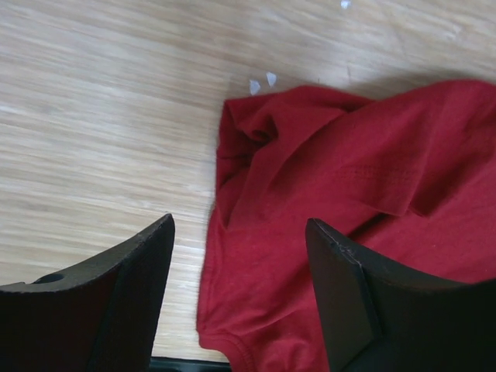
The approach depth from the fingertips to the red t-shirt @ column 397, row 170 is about 4 centimeters.
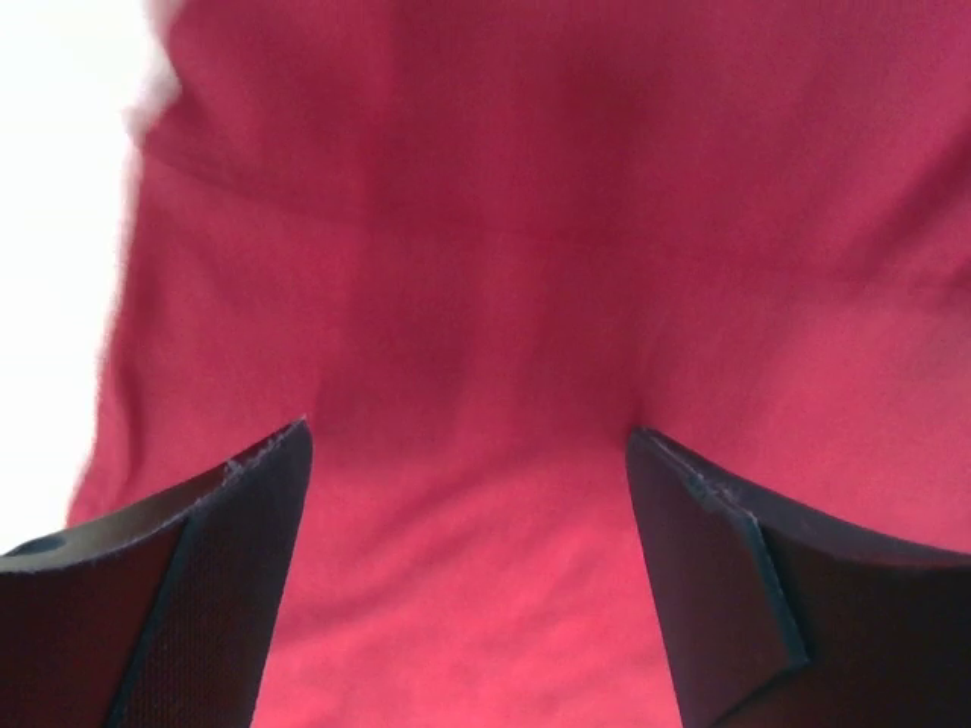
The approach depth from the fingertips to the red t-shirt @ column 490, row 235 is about 3 centimeters.
